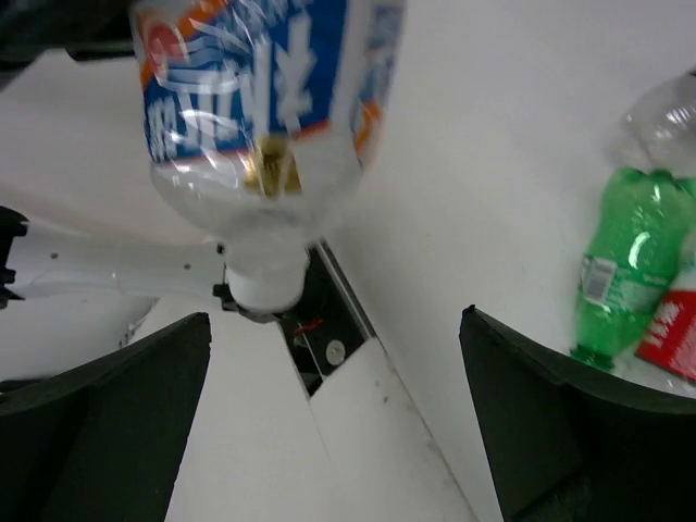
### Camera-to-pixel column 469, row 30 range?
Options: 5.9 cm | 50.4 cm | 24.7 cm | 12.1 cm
50.4 cm

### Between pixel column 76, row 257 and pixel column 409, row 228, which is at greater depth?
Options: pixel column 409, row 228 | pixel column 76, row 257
pixel column 409, row 228

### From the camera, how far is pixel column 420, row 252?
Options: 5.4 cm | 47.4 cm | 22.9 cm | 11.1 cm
47.4 cm

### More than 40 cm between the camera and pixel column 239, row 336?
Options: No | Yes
Yes

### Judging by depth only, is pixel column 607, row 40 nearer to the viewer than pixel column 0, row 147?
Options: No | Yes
Yes

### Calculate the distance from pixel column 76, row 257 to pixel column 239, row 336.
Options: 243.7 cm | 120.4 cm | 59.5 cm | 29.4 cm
29.4 cm

